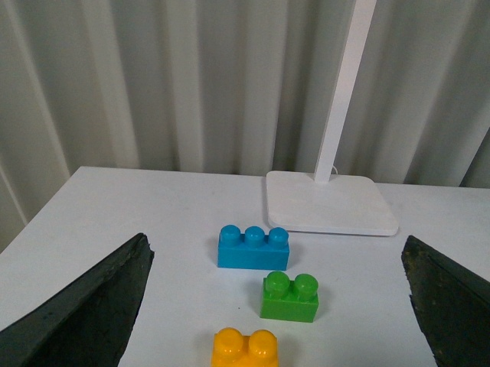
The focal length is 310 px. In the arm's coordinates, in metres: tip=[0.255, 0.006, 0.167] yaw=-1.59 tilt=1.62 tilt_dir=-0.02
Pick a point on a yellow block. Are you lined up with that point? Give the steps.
Yellow block: at (245, 349)
Spot straight below the gripper: below the image
Error right in the image ≈ -0.003 m
Error up in the image ≈ 0.103 m
Image right, in the arm's axes = (cos(yaw), sin(yaw)) = (cos(-1.59), sin(-1.59)) = (-0.019, -1.000)
Image up, in the arm's axes = (-sin(yaw), cos(yaw)) = (1.000, -0.019)
Move = error right · image right + error up · image up = -0.003 · (-0.019, -1.000) + 0.103 · (1.000, -0.019) = (0.103, 0.001) m
Target = tip + move = (0.255, 0.006) + (0.103, 0.001) = (0.358, 0.007) m
Distance to move = √(0.103² + 0.001²) = 0.103 m
Lined up (within 0.02 m)? 0.103 ≥ 0.02, so no
